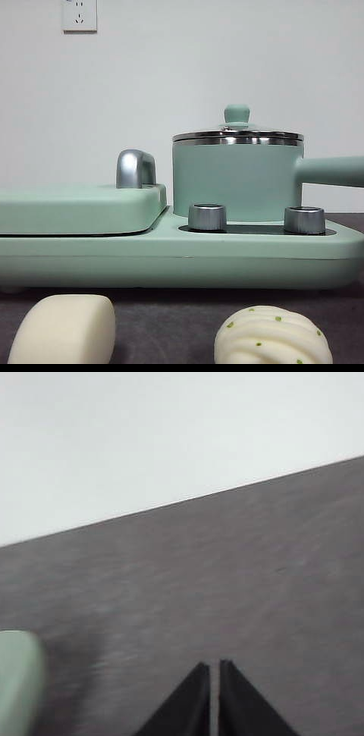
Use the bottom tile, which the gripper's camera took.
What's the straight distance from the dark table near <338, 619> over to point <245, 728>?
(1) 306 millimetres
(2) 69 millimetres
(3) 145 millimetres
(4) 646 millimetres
(1)
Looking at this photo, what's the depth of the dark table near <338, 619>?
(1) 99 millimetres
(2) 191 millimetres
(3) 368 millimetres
(3)
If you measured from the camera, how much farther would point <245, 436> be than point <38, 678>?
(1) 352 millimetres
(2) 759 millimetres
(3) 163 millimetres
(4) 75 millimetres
(1)
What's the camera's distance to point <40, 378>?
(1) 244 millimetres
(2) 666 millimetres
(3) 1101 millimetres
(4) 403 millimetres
(2)
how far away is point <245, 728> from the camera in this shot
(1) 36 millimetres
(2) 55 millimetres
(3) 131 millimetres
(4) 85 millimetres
(4)
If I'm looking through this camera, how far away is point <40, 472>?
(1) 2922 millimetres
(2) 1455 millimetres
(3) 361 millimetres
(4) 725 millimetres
(4)
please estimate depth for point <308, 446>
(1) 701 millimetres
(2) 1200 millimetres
(1)
